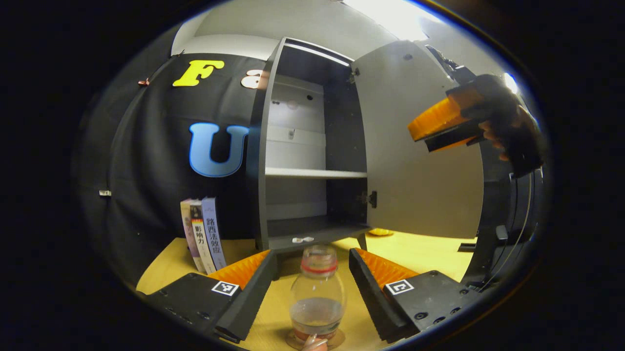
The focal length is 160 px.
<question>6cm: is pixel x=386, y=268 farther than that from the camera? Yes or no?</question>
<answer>yes</answer>
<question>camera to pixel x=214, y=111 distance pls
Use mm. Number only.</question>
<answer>671</answer>
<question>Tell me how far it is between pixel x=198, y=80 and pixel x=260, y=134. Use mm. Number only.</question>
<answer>850</answer>
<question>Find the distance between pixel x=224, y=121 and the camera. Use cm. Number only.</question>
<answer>70.5</answer>
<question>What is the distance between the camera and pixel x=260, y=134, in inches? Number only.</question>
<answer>13.4</answer>
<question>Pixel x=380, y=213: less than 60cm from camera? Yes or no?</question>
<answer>yes</answer>
